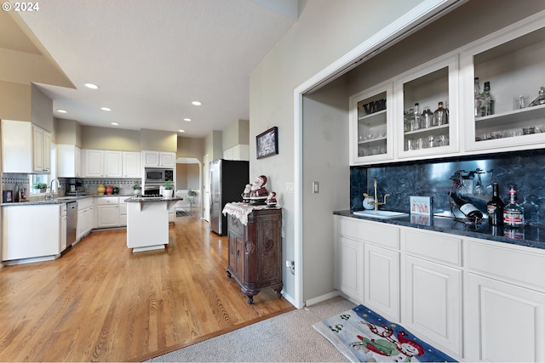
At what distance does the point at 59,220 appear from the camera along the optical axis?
3602 mm

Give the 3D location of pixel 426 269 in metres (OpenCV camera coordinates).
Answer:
(1.09, 0.62, 1.57)

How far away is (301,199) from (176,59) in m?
2.33

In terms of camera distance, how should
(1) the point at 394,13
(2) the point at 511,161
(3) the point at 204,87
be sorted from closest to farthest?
1. (1) the point at 394,13
2. (2) the point at 511,161
3. (3) the point at 204,87

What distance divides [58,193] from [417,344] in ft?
22.9

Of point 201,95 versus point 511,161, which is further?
point 201,95

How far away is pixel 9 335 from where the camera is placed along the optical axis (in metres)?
1.76

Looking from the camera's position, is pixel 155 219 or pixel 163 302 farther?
pixel 155 219

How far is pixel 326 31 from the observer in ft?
6.03

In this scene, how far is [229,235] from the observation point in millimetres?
2760

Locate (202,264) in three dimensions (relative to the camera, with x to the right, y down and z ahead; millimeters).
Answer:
(-1052, 1250, 3328)

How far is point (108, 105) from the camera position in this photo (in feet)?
14.6

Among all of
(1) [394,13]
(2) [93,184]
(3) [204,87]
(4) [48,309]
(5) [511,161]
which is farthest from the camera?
(2) [93,184]

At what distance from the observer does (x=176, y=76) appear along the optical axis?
321 cm

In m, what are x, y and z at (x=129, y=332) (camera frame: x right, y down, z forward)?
(-1.15, 1.23, 1.80)

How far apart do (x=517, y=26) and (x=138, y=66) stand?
12.0 ft

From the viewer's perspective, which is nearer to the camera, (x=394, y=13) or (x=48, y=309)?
(x=394, y=13)

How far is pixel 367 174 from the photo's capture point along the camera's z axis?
2631mm

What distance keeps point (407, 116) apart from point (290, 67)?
122cm

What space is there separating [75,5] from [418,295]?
3.65 metres

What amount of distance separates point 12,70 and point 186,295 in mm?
4263

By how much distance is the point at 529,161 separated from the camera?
1.54 meters

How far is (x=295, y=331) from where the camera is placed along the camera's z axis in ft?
5.88
